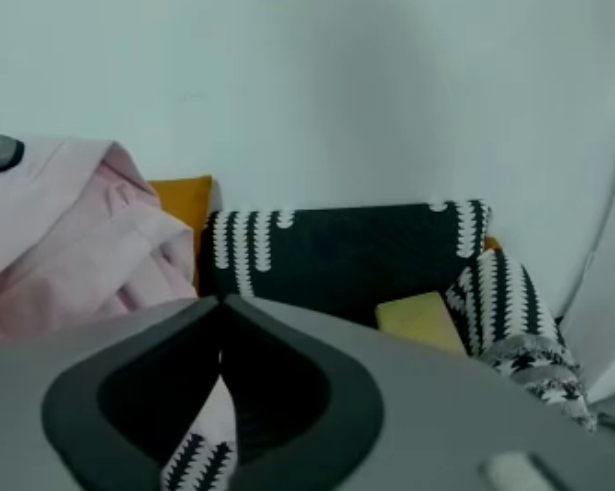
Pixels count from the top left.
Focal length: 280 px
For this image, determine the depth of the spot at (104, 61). 0.578 m.
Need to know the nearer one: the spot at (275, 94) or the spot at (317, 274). The spot at (275, 94).
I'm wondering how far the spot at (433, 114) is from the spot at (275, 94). 0.390 m.
